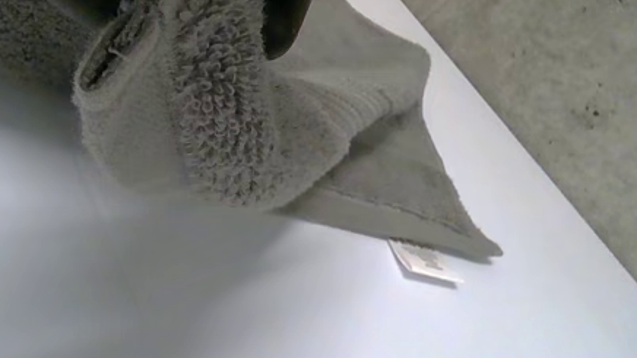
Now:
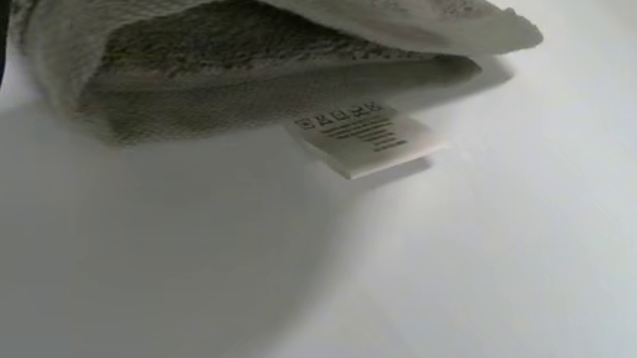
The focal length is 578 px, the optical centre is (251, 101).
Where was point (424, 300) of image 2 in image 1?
out of view
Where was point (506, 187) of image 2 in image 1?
out of view
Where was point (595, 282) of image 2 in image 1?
out of view
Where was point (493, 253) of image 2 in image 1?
out of view
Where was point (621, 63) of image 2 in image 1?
out of view
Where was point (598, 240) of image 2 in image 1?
out of view
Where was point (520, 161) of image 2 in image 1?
out of view
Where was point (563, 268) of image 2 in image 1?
out of view
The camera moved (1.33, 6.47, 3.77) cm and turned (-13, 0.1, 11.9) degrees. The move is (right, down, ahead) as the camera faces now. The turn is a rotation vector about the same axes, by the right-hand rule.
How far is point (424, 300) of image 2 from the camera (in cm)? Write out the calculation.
Match in image 1: out of view, so can't triangulate
Depth by eye ≈ 15.6 cm
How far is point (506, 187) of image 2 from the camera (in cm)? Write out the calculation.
Match in image 1: out of view, so can't triangulate
Depth by eye ≈ 20.2 cm
